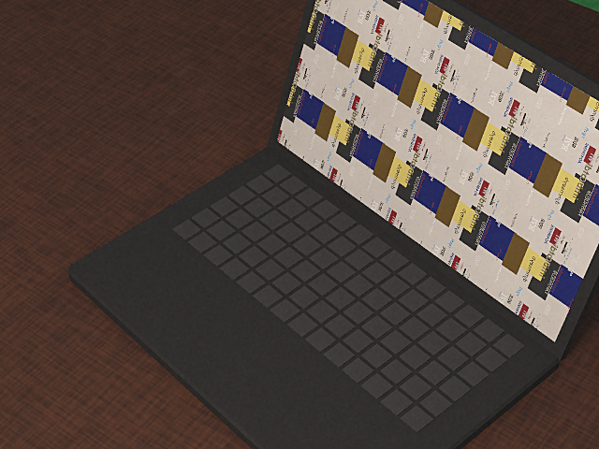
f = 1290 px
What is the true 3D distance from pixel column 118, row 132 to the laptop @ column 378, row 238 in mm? 259 mm
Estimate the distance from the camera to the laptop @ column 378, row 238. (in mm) 994 mm
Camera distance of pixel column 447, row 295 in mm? 952 mm
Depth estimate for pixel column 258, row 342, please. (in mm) 922 mm
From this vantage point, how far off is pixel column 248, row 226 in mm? 1004 mm
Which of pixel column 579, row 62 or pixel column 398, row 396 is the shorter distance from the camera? Pixel column 398, row 396
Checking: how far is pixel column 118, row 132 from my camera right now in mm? 1104 mm
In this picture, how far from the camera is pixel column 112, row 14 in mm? 1226 mm
